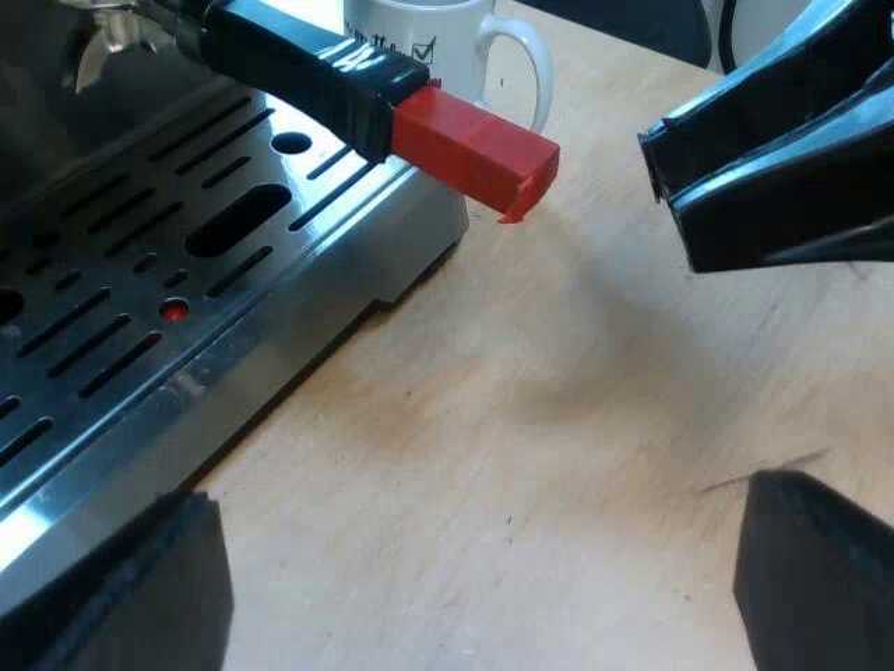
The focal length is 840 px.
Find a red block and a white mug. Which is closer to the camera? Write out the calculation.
Red block: at (474, 146), depth ~ 23.3 cm
White mug: at (454, 48), depth ~ 44.0 cm
Depths: 23.3 < 44.0
Answer: red block
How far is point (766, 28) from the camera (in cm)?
129.4
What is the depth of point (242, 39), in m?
0.26
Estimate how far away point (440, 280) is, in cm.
42.9
